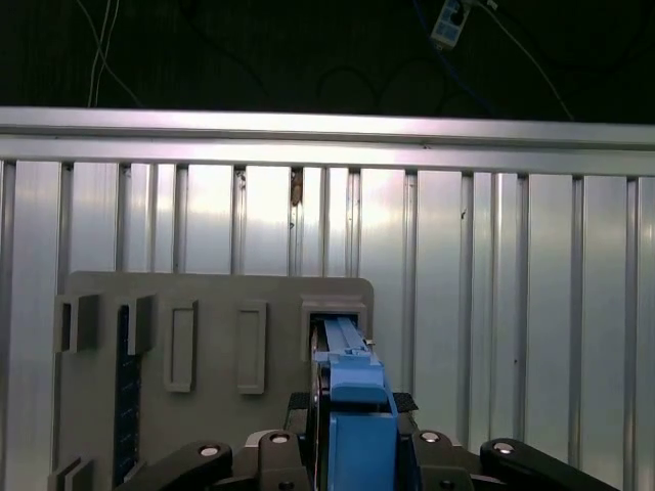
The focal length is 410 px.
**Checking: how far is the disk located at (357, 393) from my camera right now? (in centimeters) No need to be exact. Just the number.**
13

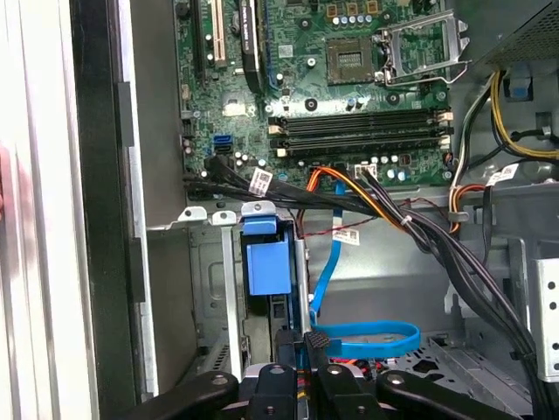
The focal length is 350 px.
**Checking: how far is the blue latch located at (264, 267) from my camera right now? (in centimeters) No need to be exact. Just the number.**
18

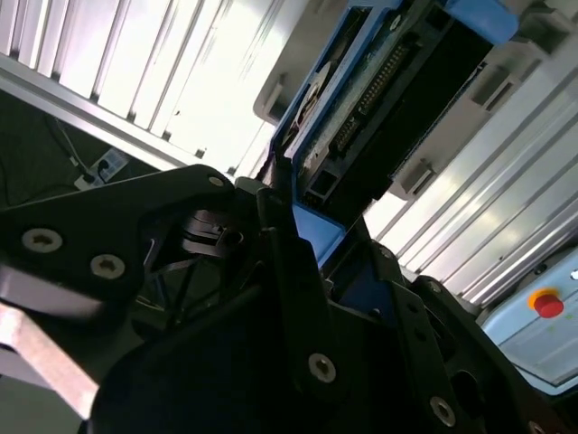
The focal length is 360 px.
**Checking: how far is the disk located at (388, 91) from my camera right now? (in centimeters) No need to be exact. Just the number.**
11

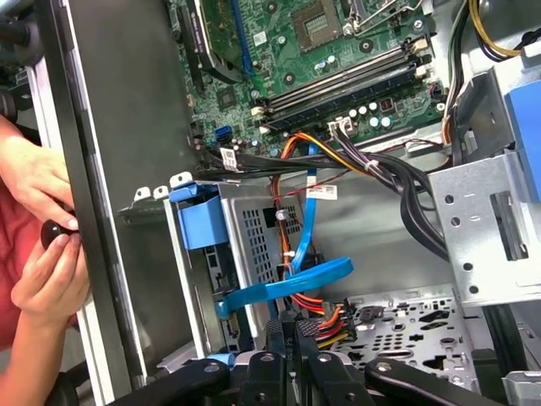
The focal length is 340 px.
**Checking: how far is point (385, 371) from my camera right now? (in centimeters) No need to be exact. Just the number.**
10

